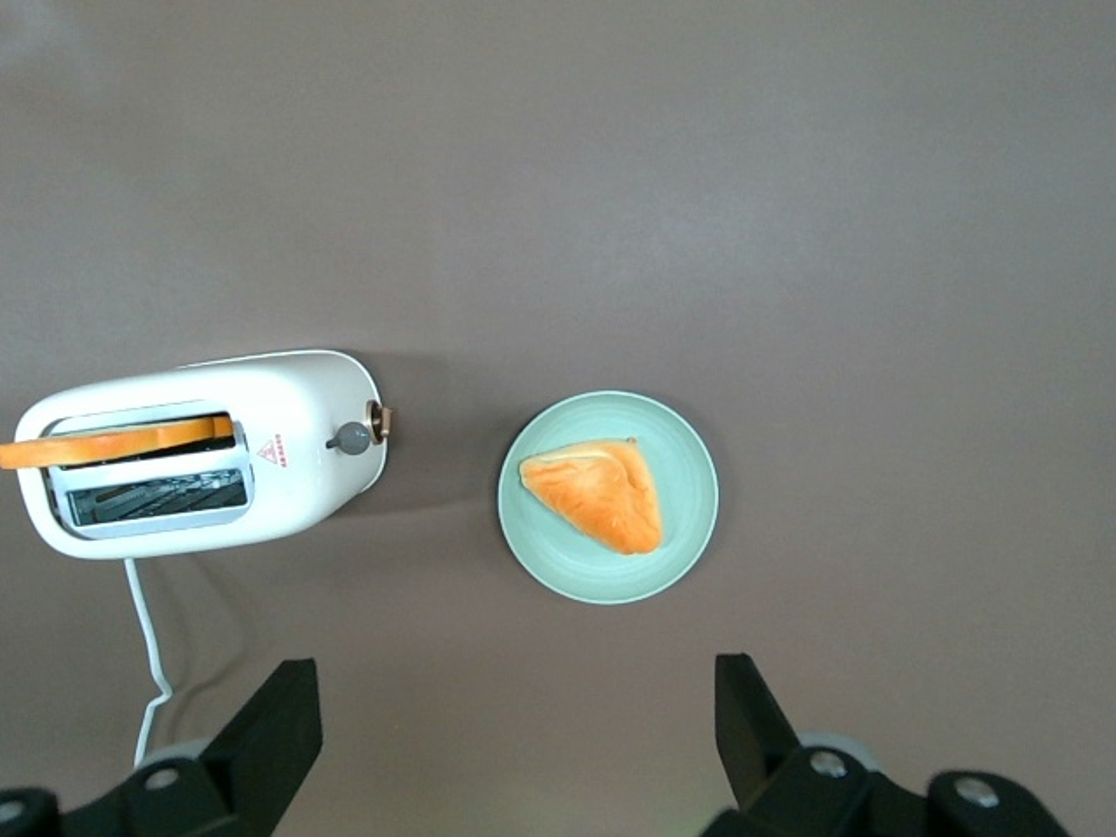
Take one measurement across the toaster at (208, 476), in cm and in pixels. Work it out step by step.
Real span ≈ 13.3 cm
Edges: (191, 364), (219, 547)
Span in the image = √((219 - 191)² + (547 - 364)²) = 185 px
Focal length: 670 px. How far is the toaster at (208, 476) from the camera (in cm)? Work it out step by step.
Depth = focal length · real span / span in the image = 670 · 13.3 / 185 = 48.2 cm
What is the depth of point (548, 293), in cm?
61.1
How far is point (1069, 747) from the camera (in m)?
0.667
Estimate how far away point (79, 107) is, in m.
0.593
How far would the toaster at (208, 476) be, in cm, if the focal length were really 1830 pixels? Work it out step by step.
Depth = focal length · real span / span in the image = 1830 · 13.3 / 185 = 131.6 cm
